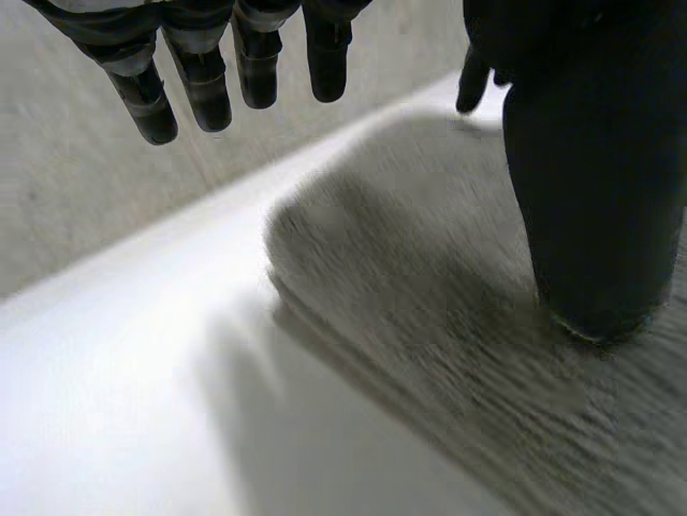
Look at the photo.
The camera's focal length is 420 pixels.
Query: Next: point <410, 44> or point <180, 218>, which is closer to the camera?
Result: point <180, 218>
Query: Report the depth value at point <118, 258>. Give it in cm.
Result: around 50.2cm
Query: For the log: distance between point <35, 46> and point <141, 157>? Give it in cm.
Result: around 16.1cm
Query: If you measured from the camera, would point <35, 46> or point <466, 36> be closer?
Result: point <35, 46>
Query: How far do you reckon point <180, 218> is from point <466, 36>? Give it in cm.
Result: around 62.2cm
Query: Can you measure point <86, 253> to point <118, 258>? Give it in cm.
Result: around 10.3cm
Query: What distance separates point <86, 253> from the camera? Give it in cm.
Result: around 56.7cm
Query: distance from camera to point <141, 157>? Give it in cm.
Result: around 57.3cm
